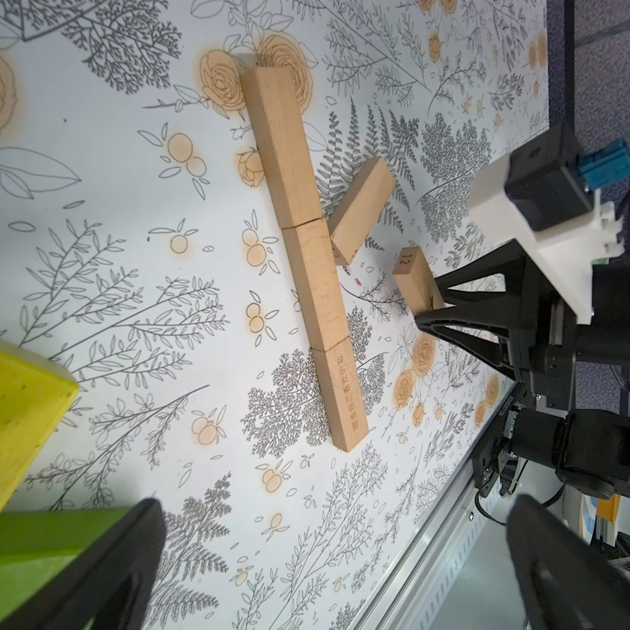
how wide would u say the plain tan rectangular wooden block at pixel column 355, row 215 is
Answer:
29 mm
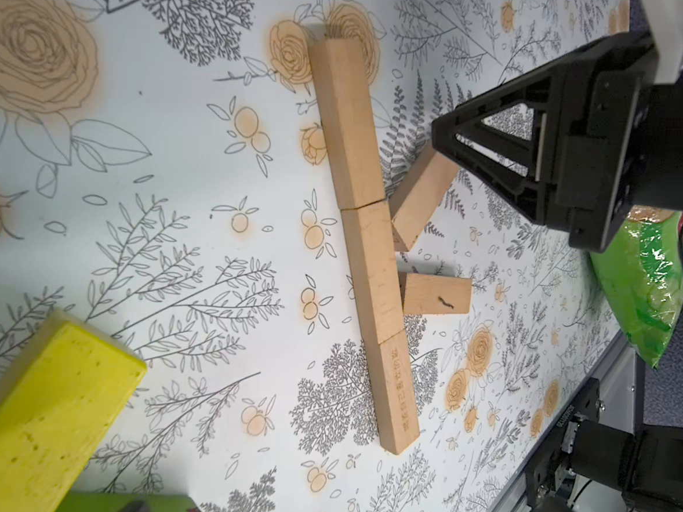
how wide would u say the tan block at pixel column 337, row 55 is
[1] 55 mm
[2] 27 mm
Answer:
[2] 27 mm
